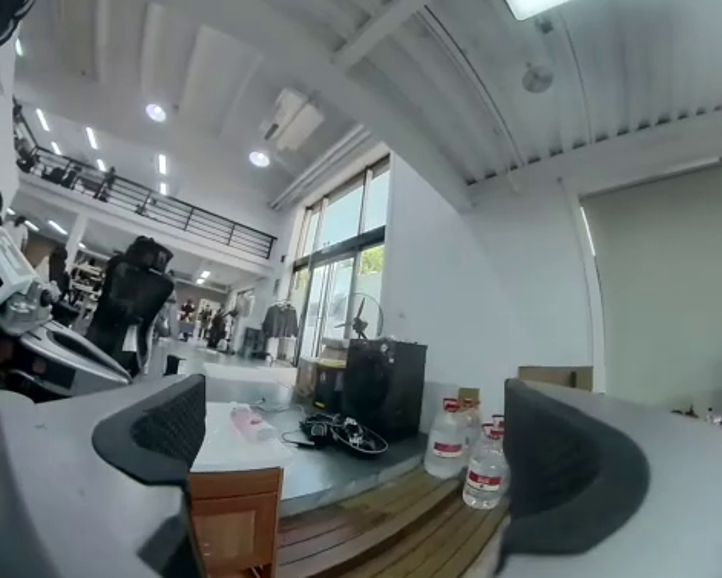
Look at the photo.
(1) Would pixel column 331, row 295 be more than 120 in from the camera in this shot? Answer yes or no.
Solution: Yes
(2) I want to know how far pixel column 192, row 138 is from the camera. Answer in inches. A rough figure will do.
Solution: 208 in
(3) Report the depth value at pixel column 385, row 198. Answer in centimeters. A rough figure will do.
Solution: 446 cm
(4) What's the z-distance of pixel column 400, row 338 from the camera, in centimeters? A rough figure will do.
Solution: 298 cm
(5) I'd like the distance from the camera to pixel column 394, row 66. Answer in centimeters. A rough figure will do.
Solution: 136 cm
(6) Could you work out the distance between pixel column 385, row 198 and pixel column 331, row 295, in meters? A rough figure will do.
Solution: 2.34 m
